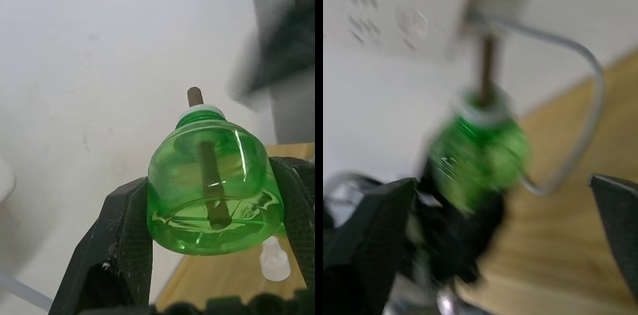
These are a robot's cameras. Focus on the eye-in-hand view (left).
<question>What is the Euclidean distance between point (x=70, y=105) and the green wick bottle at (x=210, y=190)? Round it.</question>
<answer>approximately 0.27 m</answer>
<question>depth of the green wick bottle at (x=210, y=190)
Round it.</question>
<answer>approximately 0.08 m</answer>
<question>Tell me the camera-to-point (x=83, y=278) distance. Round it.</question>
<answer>approximately 0.06 m</answer>
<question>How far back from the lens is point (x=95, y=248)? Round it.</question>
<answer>approximately 0.07 m</answer>
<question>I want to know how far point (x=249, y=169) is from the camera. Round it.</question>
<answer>approximately 0.09 m</answer>
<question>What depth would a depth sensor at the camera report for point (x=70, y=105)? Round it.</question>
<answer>approximately 0.32 m</answer>
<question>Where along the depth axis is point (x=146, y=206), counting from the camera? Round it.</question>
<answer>approximately 0.10 m</answer>
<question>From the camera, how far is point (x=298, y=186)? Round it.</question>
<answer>approximately 0.07 m</answer>
